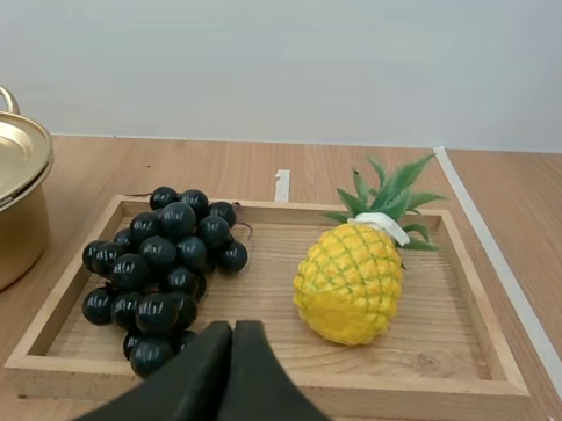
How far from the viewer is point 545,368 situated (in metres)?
0.252

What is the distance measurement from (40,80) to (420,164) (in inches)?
15.27

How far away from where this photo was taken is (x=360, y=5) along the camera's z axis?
0.405 meters

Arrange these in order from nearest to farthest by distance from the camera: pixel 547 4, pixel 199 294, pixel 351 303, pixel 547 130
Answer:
1. pixel 351 303
2. pixel 199 294
3. pixel 547 4
4. pixel 547 130

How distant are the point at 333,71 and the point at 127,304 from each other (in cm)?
30.8

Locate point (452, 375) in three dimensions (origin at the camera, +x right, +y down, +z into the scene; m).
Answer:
(0.092, 0.089, 0.239)

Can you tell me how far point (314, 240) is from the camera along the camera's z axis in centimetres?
33.5

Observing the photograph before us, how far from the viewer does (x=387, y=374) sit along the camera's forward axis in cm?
24.0

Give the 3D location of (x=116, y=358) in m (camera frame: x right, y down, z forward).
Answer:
(-0.090, 0.082, 0.245)

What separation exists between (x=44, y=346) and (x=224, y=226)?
120 millimetres

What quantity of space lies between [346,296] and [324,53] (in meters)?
0.282

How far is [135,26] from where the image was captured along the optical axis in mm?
423

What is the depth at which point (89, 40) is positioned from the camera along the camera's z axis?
0.432m

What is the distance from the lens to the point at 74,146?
470 mm

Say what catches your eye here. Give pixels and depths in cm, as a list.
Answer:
- shallow wooden tray (376, 398): 21.8 cm
- small yellow pineapple (351, 284): 22.5 cm

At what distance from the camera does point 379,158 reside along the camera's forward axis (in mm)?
460

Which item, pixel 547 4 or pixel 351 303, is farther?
pixel 547 4

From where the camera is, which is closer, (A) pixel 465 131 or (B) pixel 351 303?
(B) pixel 351 303
